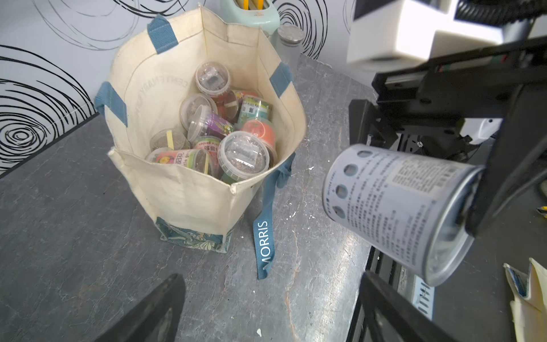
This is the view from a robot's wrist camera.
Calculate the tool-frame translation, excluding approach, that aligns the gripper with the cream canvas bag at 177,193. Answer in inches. Left by 4.3 inches, down by 1.2 inches.
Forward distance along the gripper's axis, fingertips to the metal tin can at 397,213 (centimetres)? 3.0 centimetres.
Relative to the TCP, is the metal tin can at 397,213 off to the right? Yes.
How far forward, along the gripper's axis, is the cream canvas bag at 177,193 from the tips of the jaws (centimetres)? 12.5 centimetres.
